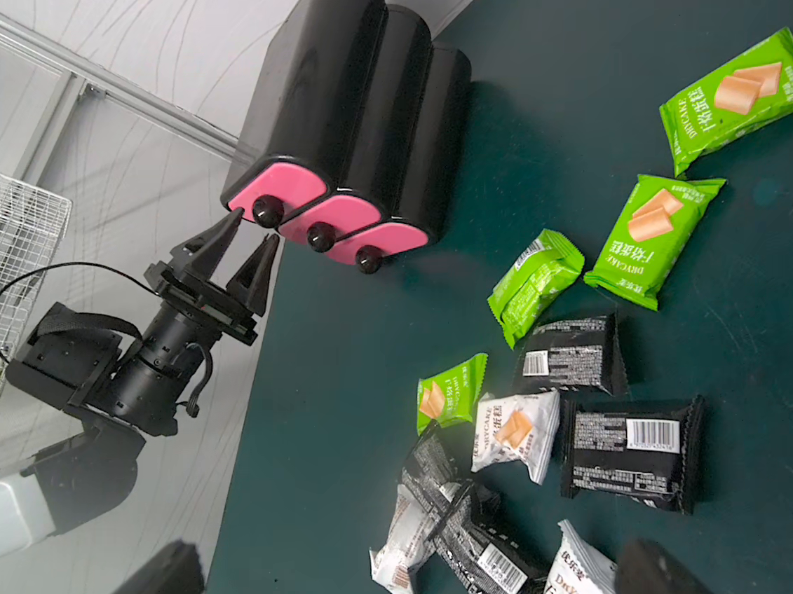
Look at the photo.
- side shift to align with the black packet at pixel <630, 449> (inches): right: 5
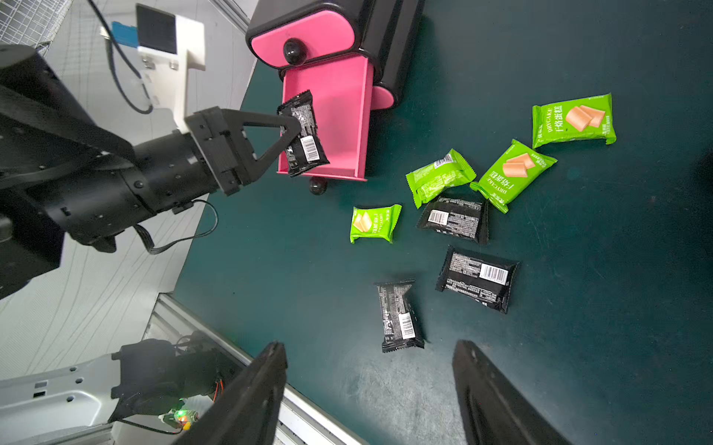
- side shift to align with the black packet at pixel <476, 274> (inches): right: 5
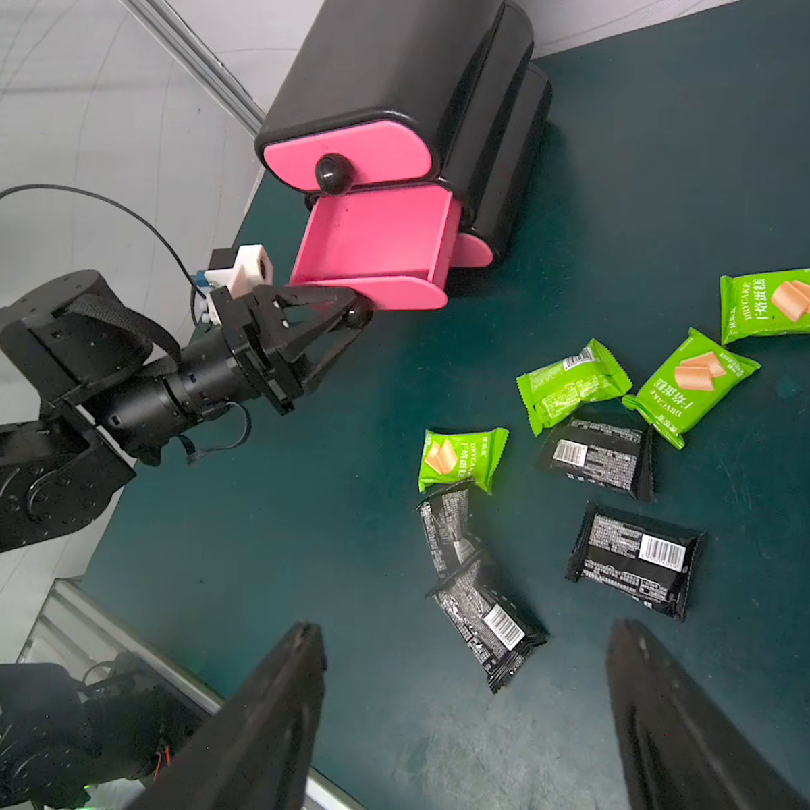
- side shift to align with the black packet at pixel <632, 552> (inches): right: 5
